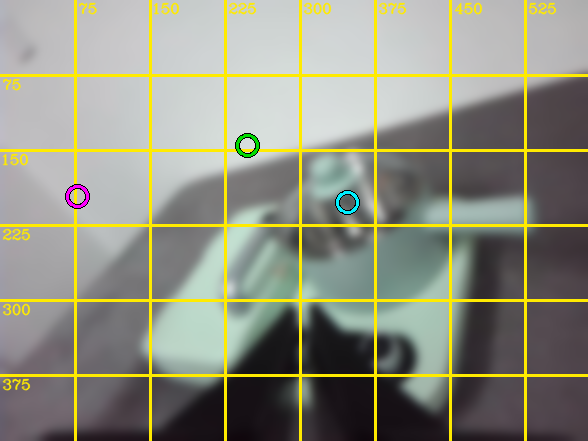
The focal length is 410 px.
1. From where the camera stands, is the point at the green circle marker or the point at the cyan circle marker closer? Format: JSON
{"answer": "point at the cyan circle marker"}
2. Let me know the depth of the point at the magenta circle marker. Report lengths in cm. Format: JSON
{"answer_cm": 144.1}
